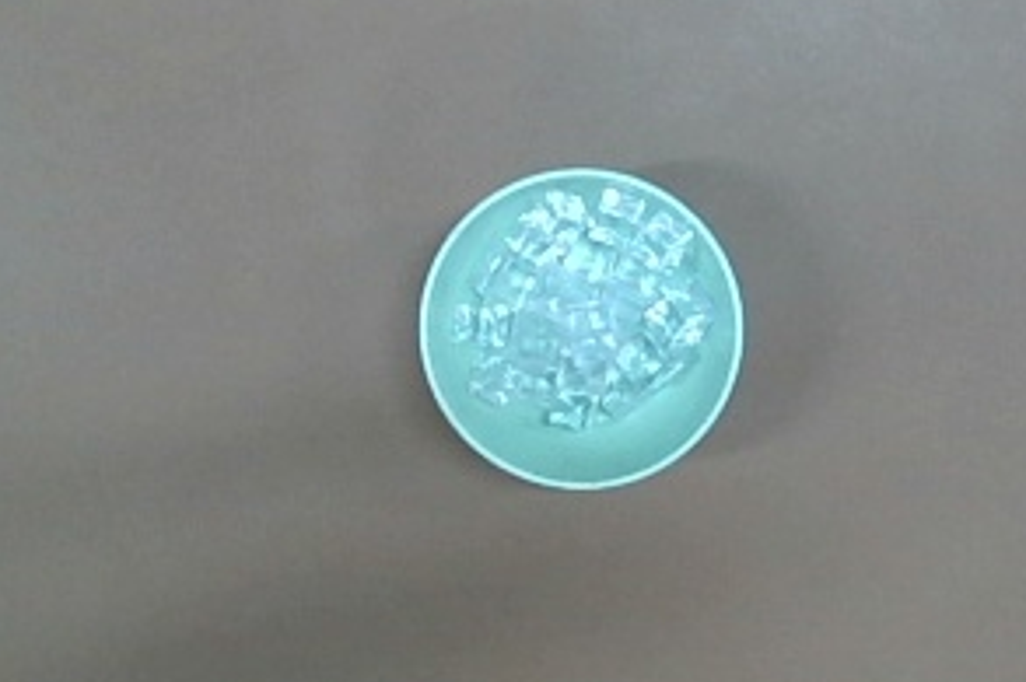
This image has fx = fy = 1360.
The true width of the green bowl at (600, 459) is 134 mm.
